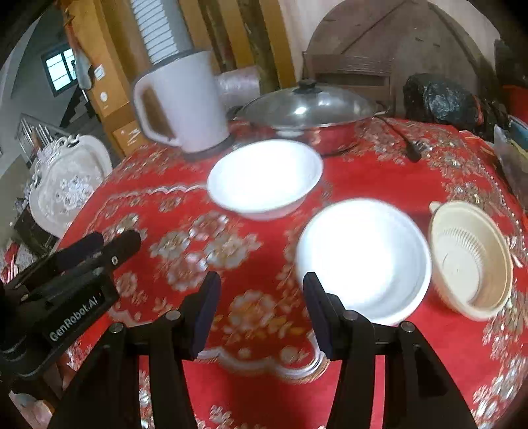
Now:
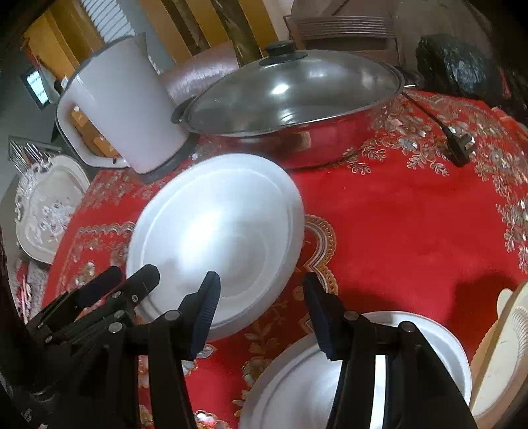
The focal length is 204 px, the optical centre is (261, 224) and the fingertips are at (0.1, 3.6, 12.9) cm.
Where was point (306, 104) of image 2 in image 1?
[317, 120]
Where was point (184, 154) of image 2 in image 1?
[226, 145]
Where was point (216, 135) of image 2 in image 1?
[265, 126]
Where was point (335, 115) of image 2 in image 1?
[334, 123]
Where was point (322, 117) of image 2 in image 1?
[329, 124]
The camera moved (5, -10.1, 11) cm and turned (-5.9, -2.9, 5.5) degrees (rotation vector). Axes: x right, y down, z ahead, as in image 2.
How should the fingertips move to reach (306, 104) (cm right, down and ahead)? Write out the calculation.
Match in image 1: (317, 120)
Lens distortion: too large to triangulate
Depth ≈ 24.7 cm
Right of the camera ≈ 6.3 cm
Down from the camera ≈ -16.8 cm
Offset = (right, down, depth) - fingertips = (6.3, -16.8, 24.7) - (0.1, 3.6, 12.9) = (6.2, -20.4, 11.8) cm
Between the fingers? no
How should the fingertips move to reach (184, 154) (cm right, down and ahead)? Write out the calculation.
Match in image 1: (226, 145)
Lens distortion: too large to triangulate
Depth ≈ 30.5 cm
Right of the camera ≈ -12.7 cm
Down from the camera ≈ -11.5 cm
Offset = (right, down, depth) - fingertips = (-12.7, -11.5, 30.5) - (0.1, 3.6, 12.9) = (-12.8, -15.1, 17.6) cm
Between the fingers? no
